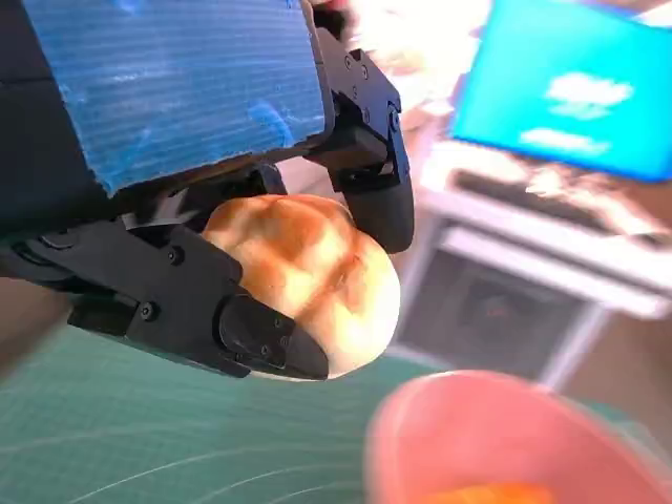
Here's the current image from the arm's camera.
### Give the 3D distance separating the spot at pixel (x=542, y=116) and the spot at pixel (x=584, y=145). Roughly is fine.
Roughly 14 cm.

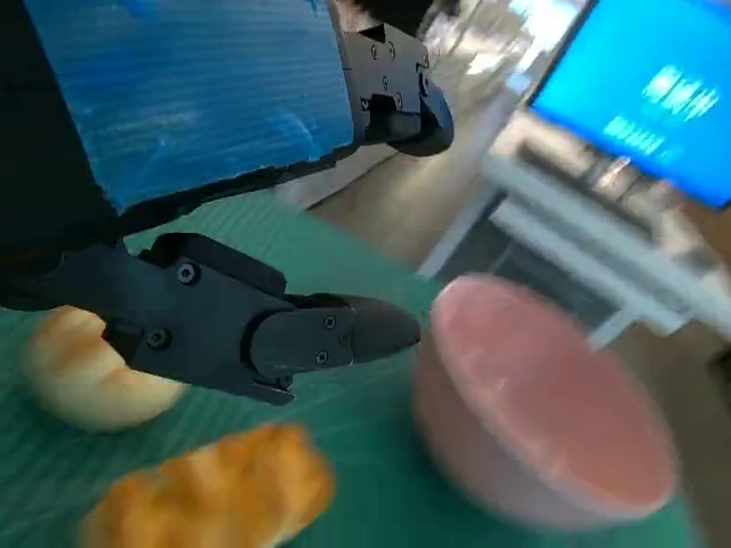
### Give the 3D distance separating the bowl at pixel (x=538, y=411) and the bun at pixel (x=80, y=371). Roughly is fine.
Roughly 33 cm.

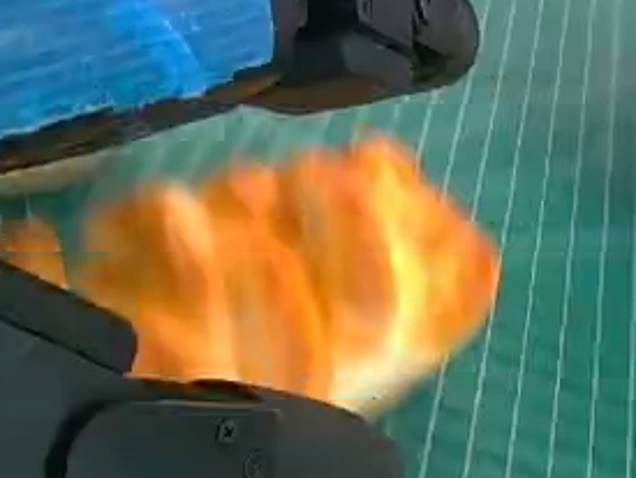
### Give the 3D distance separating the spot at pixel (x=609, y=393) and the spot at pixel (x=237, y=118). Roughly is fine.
Roughly 12 cm.

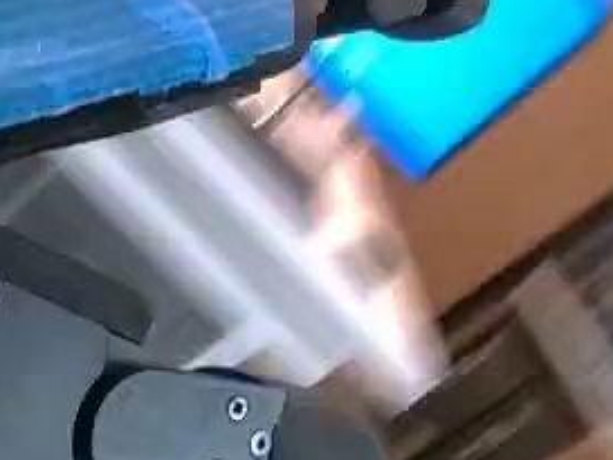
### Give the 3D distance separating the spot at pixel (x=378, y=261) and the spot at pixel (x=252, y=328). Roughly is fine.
Roughly 38 cm.

